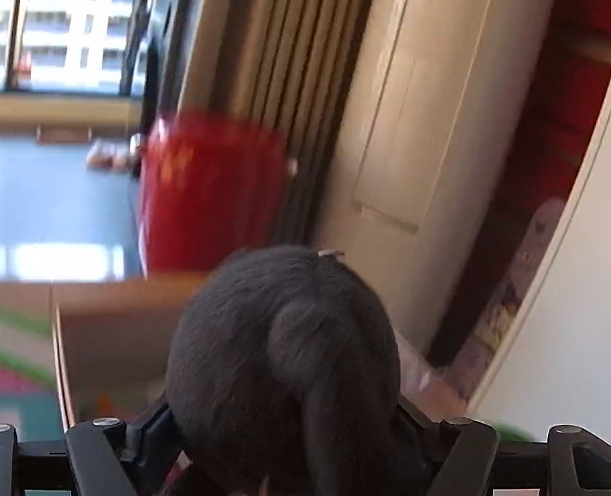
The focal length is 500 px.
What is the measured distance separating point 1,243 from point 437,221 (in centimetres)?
125.3

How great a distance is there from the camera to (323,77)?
0.961 meters

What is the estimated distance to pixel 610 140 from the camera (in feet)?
2.013

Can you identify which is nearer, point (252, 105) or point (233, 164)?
point (233, 164)

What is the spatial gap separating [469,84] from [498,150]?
0.157 m

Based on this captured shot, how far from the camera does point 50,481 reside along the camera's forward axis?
0.263 ft

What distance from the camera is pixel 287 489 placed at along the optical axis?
0.321ft

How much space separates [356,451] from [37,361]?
257 millimetres

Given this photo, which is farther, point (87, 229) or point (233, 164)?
point (87, 229)

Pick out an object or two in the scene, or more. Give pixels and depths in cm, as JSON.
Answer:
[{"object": "black plush toy", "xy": [280, 343], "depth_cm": 10.3}, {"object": "pink cardboard box", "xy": [106, 330], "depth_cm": 25.3}]

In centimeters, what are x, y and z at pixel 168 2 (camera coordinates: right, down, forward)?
(-38.9, -71.9, 130.6)

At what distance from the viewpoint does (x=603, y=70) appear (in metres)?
0.822

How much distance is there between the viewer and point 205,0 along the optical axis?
86.3 cm

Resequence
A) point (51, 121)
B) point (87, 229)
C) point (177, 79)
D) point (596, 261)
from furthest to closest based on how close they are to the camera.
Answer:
point (51, 121) > point (87, 229) > point (177, 79) > point (596, 261)

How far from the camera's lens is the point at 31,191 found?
1692mm

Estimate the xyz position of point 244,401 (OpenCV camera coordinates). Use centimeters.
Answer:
(-1.3, 3.2, 10.1)

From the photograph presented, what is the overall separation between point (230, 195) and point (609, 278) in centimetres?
60.8

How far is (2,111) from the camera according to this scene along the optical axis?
2.117 metres
